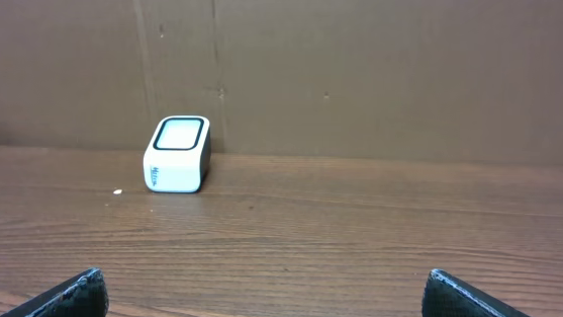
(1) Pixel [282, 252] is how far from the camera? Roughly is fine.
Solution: 38 centimeters.
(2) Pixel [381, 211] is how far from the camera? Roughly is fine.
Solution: 47 centimeters.
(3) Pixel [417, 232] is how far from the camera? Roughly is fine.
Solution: 42 centimeters.
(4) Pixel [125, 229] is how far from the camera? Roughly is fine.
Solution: 42 centimeters.
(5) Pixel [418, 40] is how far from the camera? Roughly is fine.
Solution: 55 centimeters.
